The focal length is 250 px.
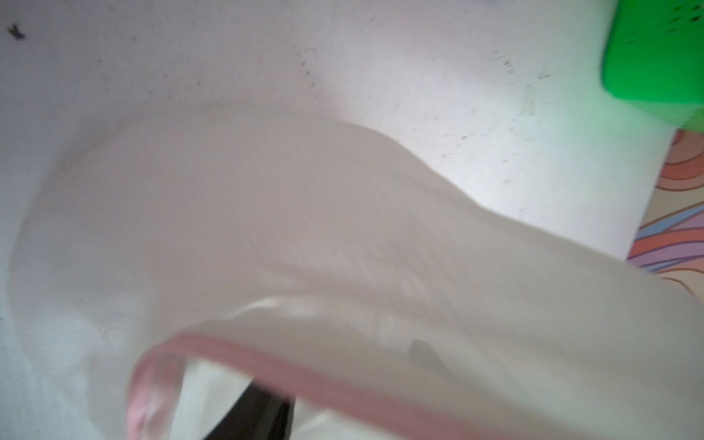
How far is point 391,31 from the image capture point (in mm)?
130

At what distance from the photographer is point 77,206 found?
0.297ft

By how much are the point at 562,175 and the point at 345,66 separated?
25.7 centimetres

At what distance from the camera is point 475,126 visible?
17.7 centimetres

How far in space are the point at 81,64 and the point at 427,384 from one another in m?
0.150

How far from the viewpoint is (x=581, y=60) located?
8.65 inches

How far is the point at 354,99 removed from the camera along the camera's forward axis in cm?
13.0

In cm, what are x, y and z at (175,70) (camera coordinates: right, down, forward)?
(-6.8, -5.2, 9.4)

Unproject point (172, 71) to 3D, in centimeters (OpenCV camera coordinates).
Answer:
(-6.9, -5.2, 9.3)

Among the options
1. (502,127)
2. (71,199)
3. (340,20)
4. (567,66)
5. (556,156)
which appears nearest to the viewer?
(71,199)

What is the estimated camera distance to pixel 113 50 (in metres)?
0.085

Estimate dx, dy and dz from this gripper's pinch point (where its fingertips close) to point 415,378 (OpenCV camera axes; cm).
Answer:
(3.0, 2.2, 2.2)

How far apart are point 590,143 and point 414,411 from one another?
32.4cm

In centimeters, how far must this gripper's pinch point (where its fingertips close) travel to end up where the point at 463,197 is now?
14.2

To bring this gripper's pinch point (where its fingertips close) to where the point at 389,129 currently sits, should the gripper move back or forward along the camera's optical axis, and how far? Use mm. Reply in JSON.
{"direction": "forward", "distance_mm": 49}

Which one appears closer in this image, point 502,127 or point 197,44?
point 197,44

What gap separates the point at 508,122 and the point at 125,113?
0.232 meters

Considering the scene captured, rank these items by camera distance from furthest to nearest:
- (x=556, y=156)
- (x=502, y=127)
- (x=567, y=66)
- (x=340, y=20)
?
(x=556, y=156) > (x=567, y=66) > (x=502, y=127) > (x=340, y=20)

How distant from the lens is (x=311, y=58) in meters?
0.115

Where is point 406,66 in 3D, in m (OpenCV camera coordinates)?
(0.030, -0.080, 0.139)

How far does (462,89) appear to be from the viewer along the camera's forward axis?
163 mm

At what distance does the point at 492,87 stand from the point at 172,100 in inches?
7.58

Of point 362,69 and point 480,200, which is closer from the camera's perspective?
point 362,69

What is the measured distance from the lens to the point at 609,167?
30.3 cm

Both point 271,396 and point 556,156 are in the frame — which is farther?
point 556,156

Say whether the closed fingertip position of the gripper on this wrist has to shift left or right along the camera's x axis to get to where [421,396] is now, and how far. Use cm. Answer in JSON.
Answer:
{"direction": "right", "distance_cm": 2.3}

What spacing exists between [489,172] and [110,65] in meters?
0.225
